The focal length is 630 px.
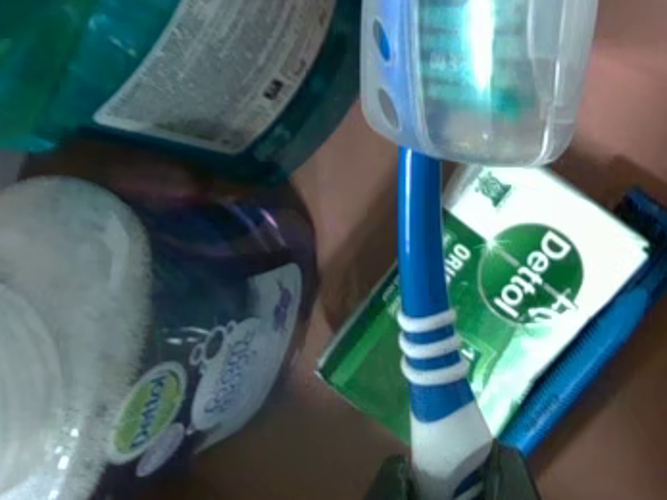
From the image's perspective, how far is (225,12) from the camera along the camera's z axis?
0.133m

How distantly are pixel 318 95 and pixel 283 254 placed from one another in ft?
0.159

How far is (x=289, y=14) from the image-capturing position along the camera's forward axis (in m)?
0.152

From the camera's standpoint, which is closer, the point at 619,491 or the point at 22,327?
the point at 22,327

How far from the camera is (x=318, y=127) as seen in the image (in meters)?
0.203

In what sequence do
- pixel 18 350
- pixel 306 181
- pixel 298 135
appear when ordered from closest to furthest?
pixel 18 350
pixel 298 135
pixel 306 181

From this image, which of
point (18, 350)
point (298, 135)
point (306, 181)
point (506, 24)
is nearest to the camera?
point (506, 24)

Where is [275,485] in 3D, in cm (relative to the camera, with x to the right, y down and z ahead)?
(-2.0, 8.3, 22.3)

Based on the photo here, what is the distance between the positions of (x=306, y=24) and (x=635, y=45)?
87mm

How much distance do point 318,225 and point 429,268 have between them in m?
0.128

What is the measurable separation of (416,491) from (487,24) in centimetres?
6.4

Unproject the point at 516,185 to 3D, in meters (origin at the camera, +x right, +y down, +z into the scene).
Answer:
(0.049, -0.017, 0.164)

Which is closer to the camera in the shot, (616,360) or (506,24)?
(506,24)

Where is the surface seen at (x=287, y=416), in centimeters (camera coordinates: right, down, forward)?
(-1.5, 5.8, 22.1)

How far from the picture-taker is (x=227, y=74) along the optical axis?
0.483 ft

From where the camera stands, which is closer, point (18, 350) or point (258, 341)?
point (18, 350)

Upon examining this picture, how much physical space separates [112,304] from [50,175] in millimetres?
30

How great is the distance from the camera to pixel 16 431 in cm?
11.7

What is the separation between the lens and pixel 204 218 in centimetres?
16.6

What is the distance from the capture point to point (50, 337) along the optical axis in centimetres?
12.1

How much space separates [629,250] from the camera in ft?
0.513

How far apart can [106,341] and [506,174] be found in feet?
0.345

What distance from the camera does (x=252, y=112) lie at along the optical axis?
0.168 meters
